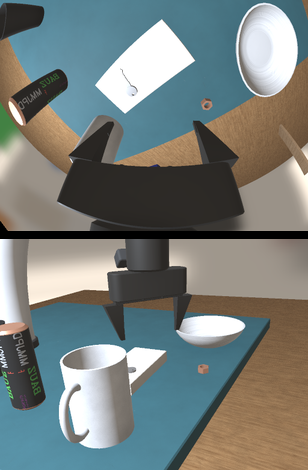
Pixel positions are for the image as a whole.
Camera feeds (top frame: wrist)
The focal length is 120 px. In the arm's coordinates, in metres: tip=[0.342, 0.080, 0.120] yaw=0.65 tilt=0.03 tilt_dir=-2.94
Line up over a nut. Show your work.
Nut: pixel (207, 106)
Spot straight below the gripper: (156, 91)
Gap right in the picture: about 0.096 m
Gap up in the picture: about -0.029 m
Picture right, in the arm's axes = (cos(yaw), sin(yaw)) = (cos(0.65), sin(0.65)) = (0.796, 0.605)
Picture up, in the arm's axes = (-sin(yaw), cos(yaw)) = (-0.605, 0.796)
Move = gap right * picture right + gap up * picture up = 0.096 * (0.796, 0.605) + (-0.029) * (-0.605, 0.796) = (0.094, 0.035) m
Goal = tip + move = (0.342, 0.080) + (0.094, 0.035) = (0.436, 0.115) m
Distance to move = sqrt(0.094^2 + 0.035^2) = 0.100 m
Lined up before moving (within 0.02 m)? 0.100 >= 0.02, so no
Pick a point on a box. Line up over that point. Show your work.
Box: pixel (145, 66)
Spot straight below the gripper: (156, 91)
Gap right in the picture: about -0.013 m
Gap up in the picture: about 0.051 m
Picture right, in the arm's axes = (cos(yaw), sin(yaw)) = (cos(0.65), sin(0.65)) = (0.796, 0.605)
Picture up, in the arm's axes = (-sin(yaw), cos(yaw)) = (-0.605, 0.796)
Move = gap right * picture right + gap up * picture up = -0.013 * (0.796, 0.605) + 0.051 * (-0.605, 0.796) = (-0.041, 0.033) m
Goal = tip + move = (0.342, 0.080) + (-0.041, 0.033) = (0.301, 0.113) m
Distance to move = sqrt((-0.041)^2 + 0.033^2) = 0.053 m
Lined up before moving (within 0.02 m)? 0.053 >= 0.02, so no
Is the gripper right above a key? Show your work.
Key: pixel (128, 84)
Spot straight below the gripper: (156, 91)
Gap right in the picture: about -0.042 m
Gap up in the picture: about 0.024 m
Picture right, in the arm's axes = (cos(yaw), sin(yaw)) = (cos(0.65), sin(0.65)) = (0.796, 0.605)
Picture up, in the arm's axes = (-sin(yaw), cos(yaw)) = (-0.605, 0.796)
Move = gap right * picture right + gap up * picture up = -0.042 * (0.796, 0.605) + 0.024 * (-0.605, 0.796) = (-0.048, -0.006) m
Goal = tip + move = (0.342, 0.080) + (-0.048, -0.006) = (0.294, 0.074) m
Distance to move = sqrt((-0.048)^2 + (-0.006)^2) = 0.048 m
Lined up (within 0.02 m)? 0.048 >= 0.02, so no
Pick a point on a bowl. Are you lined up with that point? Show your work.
Bowl: pixel (266, 50)
Spot straight below the gripper: (156, 91)
Gap right in the picture: about 0.209 m
Gap up in the picture: about 0.097 m
Picture right, in the arm's axes = (cos(yaw), sin(yaw)) = (cos(0.65), sin(0.65)) = (0.796, 0.605)
Picture up, in the arm's axes = (-sin(yaw), cos(yaw)) = (-0.605, 0.796)
Move = gap right * picture right + gap up * picture up = 0.209 * (0.796, 0.605) + 0.097 * (-0.605, 0.796) = (0.108, 0.204) m
Goal = tip + move = (0.342, 0.080) + (0.108, 0.204) = (0.450, 0.284) m
Distance to move = sqrt(0.108^2 + 0.204^2) = 0.231 m
Lined up (within 0.02 m)? 0.231 >= 0.02, so no
